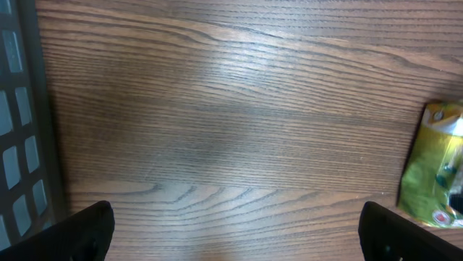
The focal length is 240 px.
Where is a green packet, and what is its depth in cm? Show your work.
Location: (431, 183)
Edges: (430, 104), (430, 225)
Span in pixels = 225 - 104 = 121 px
True span ≈ 13.7 cm
Depth = focal length × true span / span in pixels = 240 × 13.7 / 121 = 27.2 cm
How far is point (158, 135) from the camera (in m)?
0.237
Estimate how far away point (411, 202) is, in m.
0.275
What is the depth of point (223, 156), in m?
0.251
